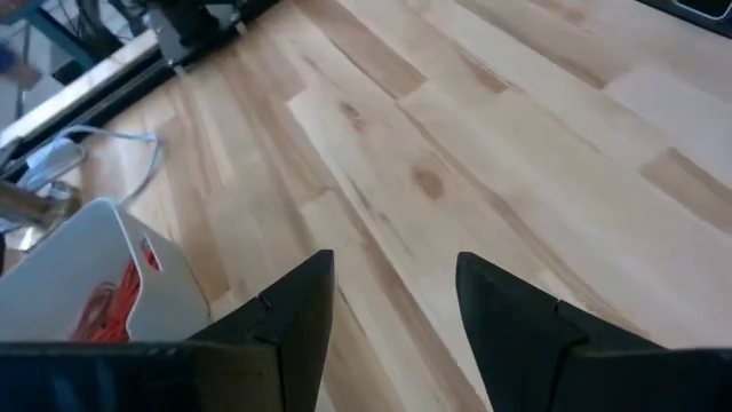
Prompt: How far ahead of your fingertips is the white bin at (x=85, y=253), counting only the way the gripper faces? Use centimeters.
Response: 20.6 cm.

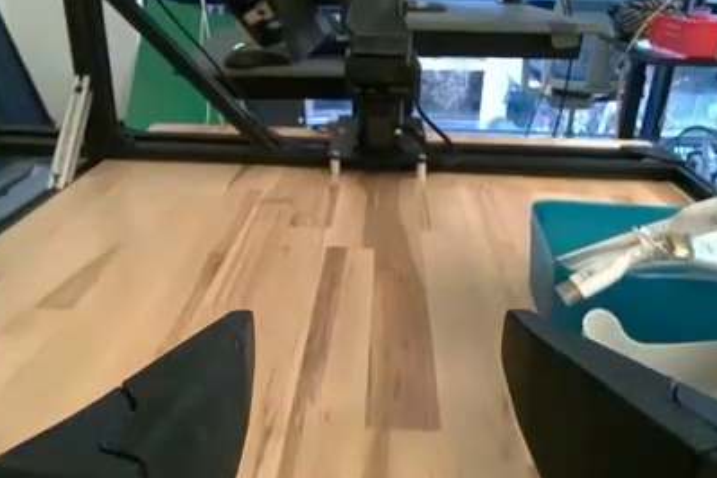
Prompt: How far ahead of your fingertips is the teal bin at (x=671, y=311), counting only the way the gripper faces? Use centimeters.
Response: 21.4 cm.

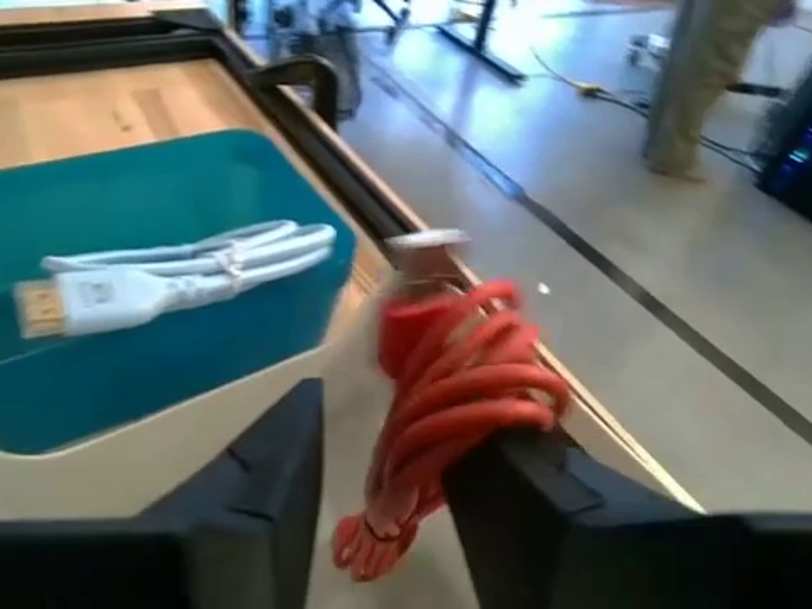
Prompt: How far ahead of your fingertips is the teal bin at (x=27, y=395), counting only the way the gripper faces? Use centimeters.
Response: 8.0 cm.

